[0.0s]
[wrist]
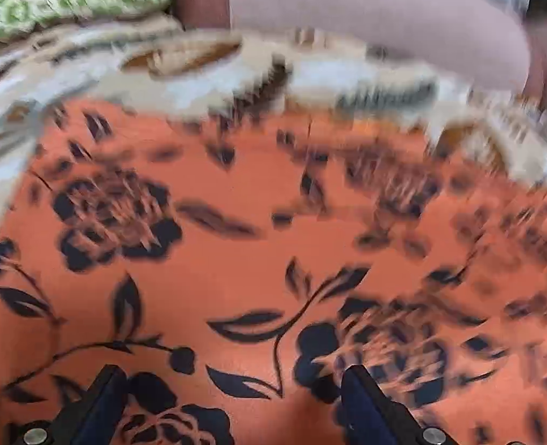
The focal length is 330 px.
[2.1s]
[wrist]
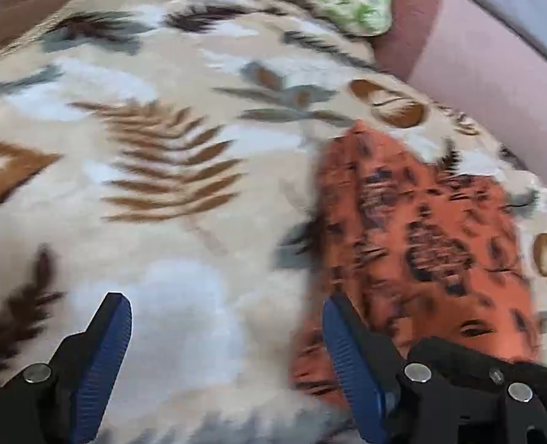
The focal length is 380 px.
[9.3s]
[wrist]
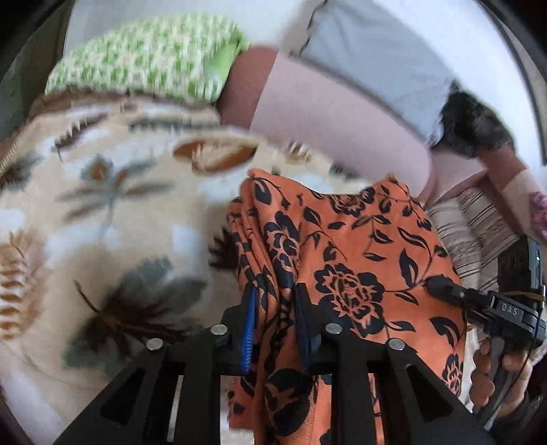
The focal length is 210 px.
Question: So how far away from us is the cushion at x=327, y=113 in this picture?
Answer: It's 46.6 cm away.

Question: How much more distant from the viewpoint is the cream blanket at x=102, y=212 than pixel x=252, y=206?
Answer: 4.8 cm.

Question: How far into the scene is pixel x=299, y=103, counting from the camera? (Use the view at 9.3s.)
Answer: Roughly 44.5 cm.

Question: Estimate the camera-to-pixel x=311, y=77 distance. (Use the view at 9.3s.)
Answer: Roughly 44.2 cm.

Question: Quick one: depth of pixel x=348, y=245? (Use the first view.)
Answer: Close to 17.5 cm.

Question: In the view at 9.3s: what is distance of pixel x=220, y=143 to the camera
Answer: It's roughly 37.1 cm from the lens.

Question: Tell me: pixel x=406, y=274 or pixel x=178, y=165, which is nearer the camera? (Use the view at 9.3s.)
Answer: Pixel x=406, y=274 sits closer.

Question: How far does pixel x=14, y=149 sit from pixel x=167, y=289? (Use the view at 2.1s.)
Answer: That's roughly 16.7 cm.

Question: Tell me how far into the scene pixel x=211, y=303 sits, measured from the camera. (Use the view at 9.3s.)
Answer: Approximately 20.5 cm.

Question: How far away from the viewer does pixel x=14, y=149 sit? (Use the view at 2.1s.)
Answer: 23.8 cm or so.

